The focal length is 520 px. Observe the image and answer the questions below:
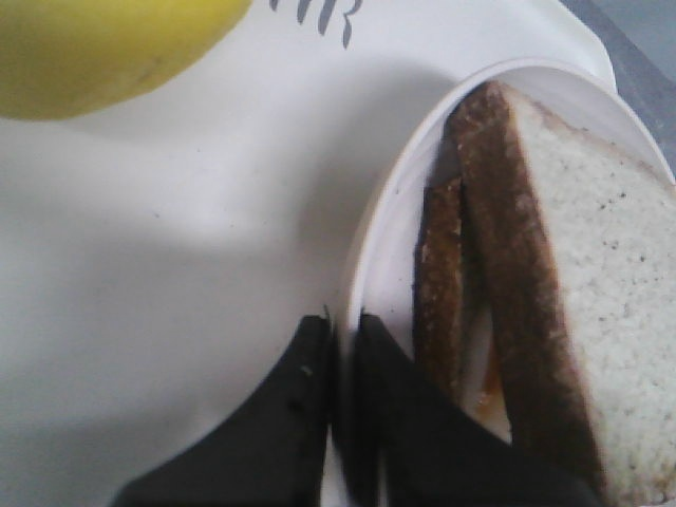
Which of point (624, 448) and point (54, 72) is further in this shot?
point (624, 448)

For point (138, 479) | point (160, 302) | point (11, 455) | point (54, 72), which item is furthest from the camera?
point (160, 302)

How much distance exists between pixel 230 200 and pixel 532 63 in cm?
10.6

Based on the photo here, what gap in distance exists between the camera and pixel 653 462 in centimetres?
12.9

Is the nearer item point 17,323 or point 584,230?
point 17,323

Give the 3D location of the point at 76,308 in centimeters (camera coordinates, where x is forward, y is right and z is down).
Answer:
(12.9, -6.5, 2.0)

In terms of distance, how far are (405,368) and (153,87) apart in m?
0.084

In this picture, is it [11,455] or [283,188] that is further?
[283,188]

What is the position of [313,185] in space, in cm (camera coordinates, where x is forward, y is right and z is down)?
(18.6, -0.9, -1.6)

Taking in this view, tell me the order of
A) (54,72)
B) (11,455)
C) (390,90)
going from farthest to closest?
1. (390,90)
2. (11,455)
3. (54,72)

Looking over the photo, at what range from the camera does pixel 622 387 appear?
131 millimetres

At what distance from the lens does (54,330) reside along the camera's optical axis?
12.5 centimetres

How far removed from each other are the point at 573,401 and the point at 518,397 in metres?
0.013

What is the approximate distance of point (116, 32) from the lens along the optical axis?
3.66 inches

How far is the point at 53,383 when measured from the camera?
0.407ft

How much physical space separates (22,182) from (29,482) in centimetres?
6.9

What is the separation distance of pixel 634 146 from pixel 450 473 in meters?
0.182

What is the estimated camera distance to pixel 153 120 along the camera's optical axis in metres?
0.147

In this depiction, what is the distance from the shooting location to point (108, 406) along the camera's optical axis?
132mm

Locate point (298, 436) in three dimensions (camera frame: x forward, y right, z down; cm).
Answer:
(7.1, -0.6, 2.8)

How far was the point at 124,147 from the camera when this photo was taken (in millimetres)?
140

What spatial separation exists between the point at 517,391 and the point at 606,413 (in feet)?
0.067

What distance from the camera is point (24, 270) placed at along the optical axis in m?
0.122
